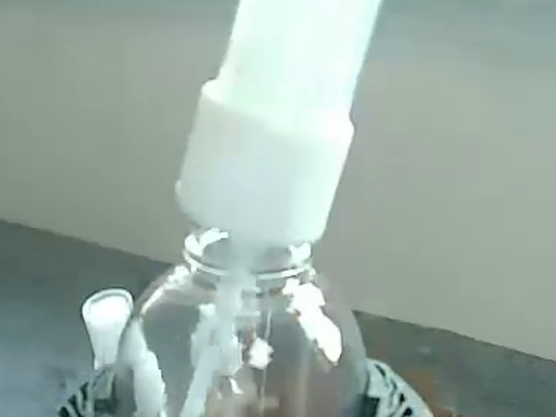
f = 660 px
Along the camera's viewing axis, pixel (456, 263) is 19.3 inches out.
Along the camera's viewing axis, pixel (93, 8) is 21.9 inches out.
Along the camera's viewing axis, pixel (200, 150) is 3.8 inches out.
